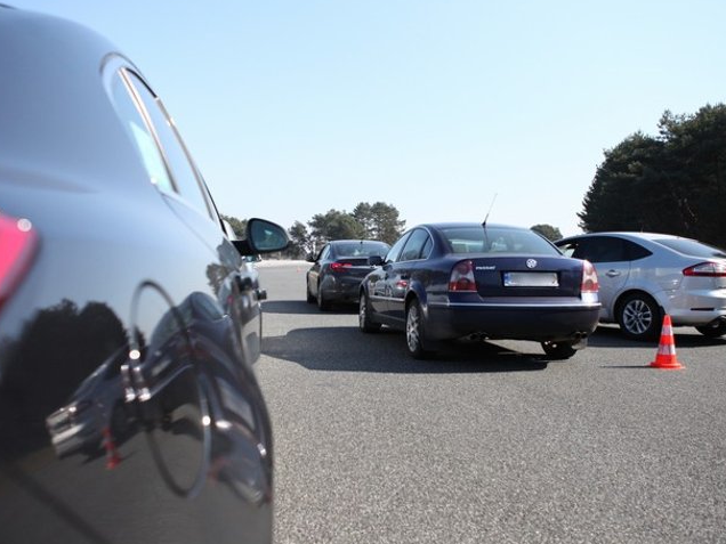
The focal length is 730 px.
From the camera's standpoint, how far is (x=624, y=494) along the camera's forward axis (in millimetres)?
3610

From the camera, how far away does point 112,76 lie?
5.58ft

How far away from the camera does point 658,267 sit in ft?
34.2

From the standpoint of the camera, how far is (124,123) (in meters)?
1.56

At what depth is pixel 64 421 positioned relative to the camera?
0.90 m

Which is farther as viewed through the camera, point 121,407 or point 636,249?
point 636,249

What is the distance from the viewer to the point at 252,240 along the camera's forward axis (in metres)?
3.92

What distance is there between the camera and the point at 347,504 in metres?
3.37

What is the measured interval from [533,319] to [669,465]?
319 centimetres

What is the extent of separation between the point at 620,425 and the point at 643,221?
64265 mm

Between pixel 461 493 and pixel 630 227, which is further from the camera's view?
pixel 630 227

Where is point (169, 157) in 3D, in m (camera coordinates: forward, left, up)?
(2.22, 0.60, 0.35)

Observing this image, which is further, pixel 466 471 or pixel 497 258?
pixel 497 258

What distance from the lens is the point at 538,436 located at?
4703mm

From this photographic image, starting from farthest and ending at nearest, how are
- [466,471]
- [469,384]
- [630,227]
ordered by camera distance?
[630,227] > [469,384] > [466,471]

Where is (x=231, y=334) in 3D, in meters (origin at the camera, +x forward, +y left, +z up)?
(1.61, 0.29, -0.14)

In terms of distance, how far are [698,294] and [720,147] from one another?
53.0 metres

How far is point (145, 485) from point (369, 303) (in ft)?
30.7

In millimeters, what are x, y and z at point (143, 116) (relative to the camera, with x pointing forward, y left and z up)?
(2012, 615, 434)

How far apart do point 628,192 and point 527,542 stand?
66415 mm

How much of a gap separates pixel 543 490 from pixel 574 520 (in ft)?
1.30

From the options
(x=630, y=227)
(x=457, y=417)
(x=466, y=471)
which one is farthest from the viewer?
(x=630, y=227)

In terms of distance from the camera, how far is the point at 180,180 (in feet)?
7.50
